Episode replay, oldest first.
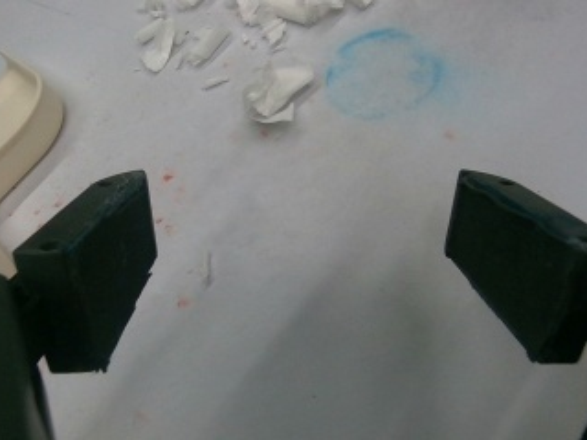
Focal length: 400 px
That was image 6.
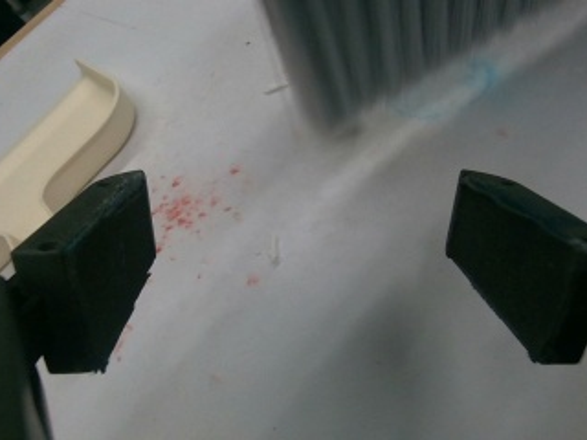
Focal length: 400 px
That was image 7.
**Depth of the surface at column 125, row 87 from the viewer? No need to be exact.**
Around 0.26 meters.

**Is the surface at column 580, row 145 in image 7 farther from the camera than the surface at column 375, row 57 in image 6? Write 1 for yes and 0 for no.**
0

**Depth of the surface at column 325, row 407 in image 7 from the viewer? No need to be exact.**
Around 0.13 meters.

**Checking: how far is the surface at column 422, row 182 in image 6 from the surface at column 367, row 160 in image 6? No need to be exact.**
Around 0.02 meters.

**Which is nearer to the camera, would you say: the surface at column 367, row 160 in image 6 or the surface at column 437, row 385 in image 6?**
The surface at column 437, row 385 in image 6.

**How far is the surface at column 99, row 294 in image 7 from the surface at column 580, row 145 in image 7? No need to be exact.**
Around 0.16 meters.

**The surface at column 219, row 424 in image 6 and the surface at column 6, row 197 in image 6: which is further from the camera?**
The surface at column 6, row 197 in image 6.

